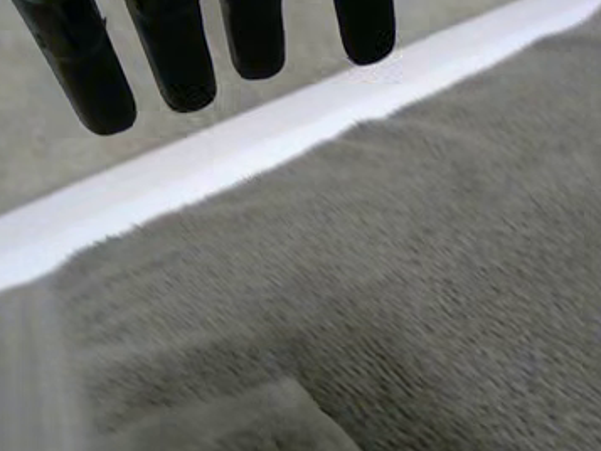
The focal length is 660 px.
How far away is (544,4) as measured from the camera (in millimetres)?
755

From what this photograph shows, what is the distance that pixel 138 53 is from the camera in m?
0.652

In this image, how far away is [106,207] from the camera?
0.559 metres

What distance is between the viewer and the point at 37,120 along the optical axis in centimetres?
63.4

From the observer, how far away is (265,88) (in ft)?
2.330

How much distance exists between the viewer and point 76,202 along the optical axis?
1.971ft

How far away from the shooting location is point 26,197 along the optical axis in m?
0.641

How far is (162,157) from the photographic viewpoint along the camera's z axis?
25.46 inches
